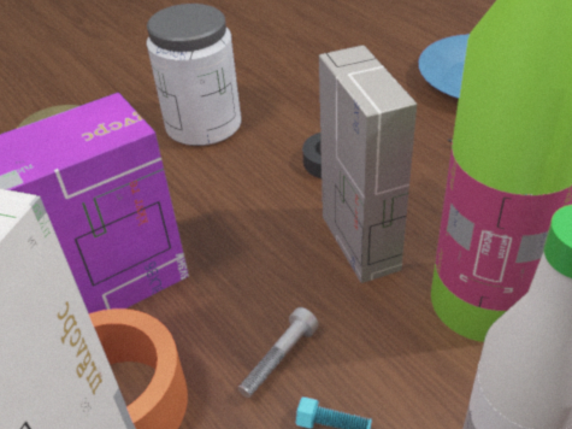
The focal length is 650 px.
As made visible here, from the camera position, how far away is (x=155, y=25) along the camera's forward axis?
643 mm

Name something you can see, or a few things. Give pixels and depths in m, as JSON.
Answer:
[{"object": "bolt", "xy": [329, 417], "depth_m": 0.455}, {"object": "bottle", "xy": [541, 360], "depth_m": 0.306}, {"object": "jar", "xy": [194, 74], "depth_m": 0.644}]

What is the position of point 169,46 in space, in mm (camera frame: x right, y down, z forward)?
(-111, -160, 629)

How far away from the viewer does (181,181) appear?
2.197 ft

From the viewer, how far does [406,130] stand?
0.459 meters

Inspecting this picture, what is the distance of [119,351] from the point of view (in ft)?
1.660

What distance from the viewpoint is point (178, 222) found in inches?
24.64

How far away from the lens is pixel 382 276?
1.839ft

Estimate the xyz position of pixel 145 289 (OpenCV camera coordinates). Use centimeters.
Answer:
(-11.6, 6.2, 55.3)

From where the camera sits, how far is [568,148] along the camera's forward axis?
0.377 meters

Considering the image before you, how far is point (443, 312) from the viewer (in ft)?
1.694
